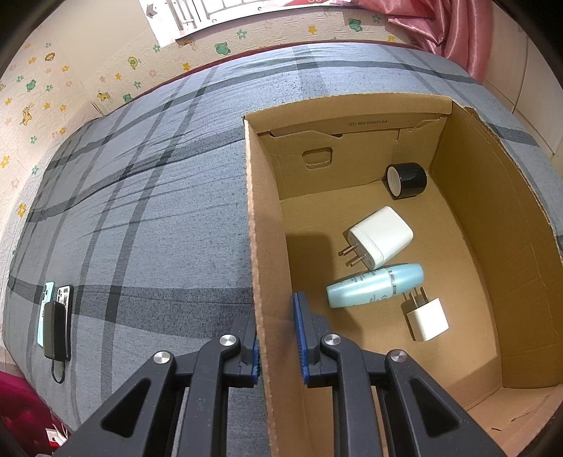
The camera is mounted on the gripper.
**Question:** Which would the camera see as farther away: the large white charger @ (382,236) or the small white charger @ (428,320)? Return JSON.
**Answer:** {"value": "large white charger"}

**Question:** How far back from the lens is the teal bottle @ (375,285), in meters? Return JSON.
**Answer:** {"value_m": 0.159}

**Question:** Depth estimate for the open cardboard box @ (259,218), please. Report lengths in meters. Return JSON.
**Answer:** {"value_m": 0.112}

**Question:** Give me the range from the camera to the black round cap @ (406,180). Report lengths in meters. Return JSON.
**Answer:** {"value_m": 0.189}

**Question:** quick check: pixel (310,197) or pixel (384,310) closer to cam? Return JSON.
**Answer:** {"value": "pixel (384,310)"}

